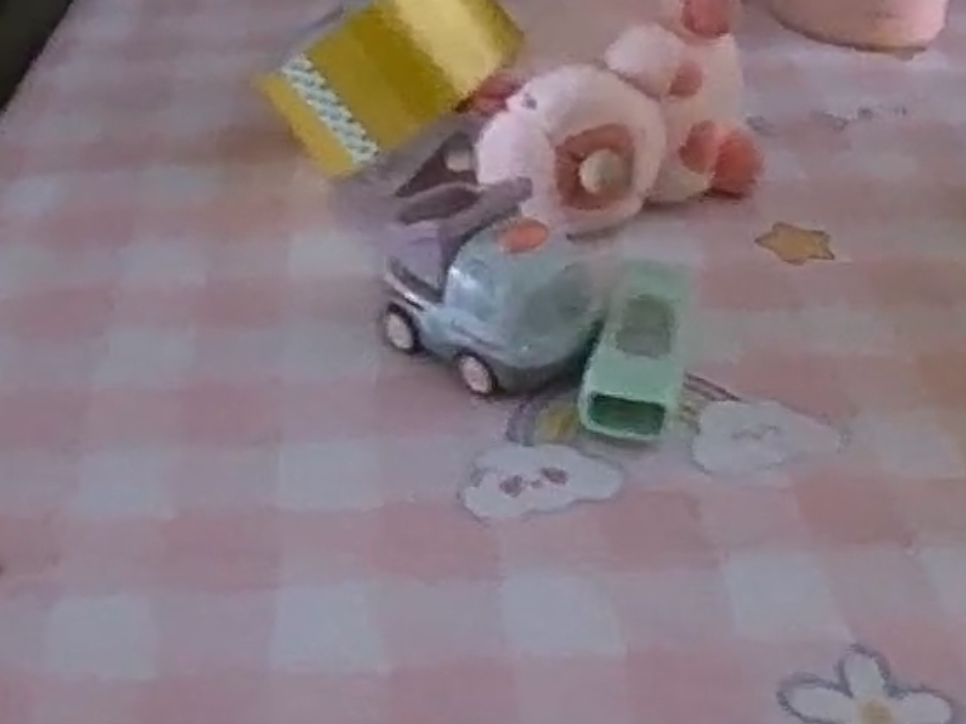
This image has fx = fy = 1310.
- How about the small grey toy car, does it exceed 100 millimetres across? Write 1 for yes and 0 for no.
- 0
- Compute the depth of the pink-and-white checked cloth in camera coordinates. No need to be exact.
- about 279 millimetres
